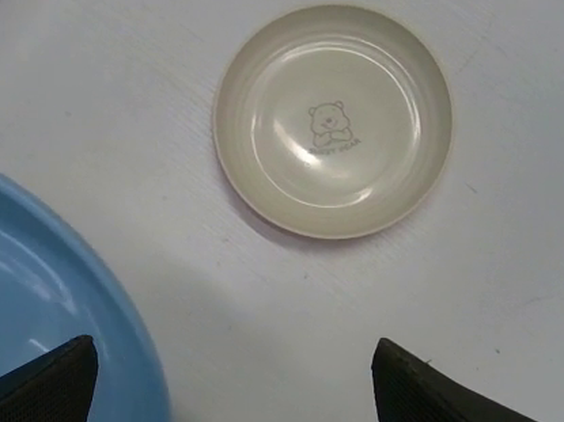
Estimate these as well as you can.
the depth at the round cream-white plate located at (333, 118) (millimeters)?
about 470 millimeters
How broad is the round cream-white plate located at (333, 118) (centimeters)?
about 19.8 centimeters
